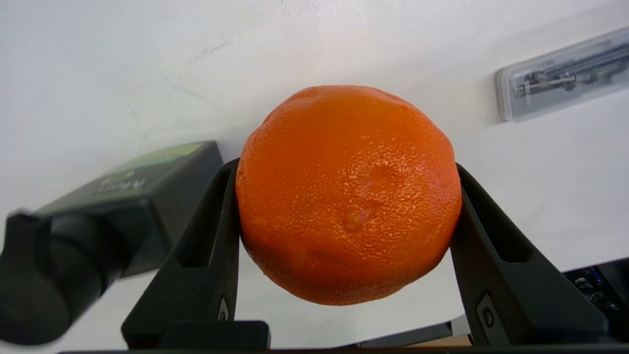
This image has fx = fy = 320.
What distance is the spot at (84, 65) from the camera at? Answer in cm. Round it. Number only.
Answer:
20
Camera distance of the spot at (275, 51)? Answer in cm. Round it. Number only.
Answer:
20
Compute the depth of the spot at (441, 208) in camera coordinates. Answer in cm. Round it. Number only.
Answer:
9
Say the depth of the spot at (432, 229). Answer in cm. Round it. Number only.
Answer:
8
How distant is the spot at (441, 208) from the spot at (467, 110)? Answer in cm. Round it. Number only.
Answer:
16
